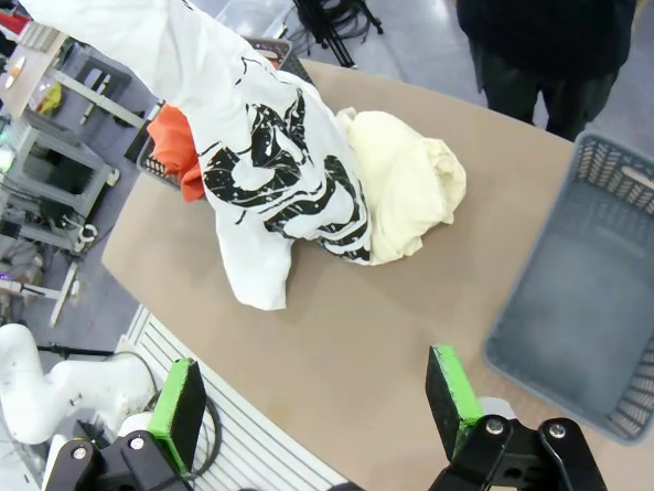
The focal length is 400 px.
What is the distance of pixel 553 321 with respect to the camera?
1.526 feet

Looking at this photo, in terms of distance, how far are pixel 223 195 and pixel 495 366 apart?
0.330 meters

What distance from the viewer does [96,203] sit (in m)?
2.319

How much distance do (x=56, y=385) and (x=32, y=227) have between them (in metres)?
1.767

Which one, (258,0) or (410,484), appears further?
(258,0)

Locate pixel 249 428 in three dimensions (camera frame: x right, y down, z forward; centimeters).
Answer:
(-16.0, 37.5, 75.7)

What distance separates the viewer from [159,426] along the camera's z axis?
9.4cm

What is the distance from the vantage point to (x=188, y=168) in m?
0.599

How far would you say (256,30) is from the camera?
212.4cm

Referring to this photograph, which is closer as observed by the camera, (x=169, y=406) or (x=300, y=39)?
(x=169, y=406)

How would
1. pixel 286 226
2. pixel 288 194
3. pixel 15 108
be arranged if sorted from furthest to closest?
1. pixel 15 108
2. pixel 286 226
3. pixel 288 194

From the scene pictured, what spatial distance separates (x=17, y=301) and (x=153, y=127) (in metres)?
3.162

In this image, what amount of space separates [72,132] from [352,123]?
9.403 feet

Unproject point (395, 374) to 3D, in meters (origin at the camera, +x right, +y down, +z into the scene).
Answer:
(0.096, 0.181, 0.538)

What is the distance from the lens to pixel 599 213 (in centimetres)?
46.6

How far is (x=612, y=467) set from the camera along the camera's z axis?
1.245 ft

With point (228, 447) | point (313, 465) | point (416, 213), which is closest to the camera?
point (416, 213)

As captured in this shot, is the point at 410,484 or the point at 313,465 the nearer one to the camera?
the point at 410,484

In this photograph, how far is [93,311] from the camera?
2109 mm

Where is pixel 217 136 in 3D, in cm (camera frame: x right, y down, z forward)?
(-8.7, -8.7, 30.5)

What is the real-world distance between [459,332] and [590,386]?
0.660 ft

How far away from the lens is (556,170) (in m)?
0.509

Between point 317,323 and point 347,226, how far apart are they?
191 mm
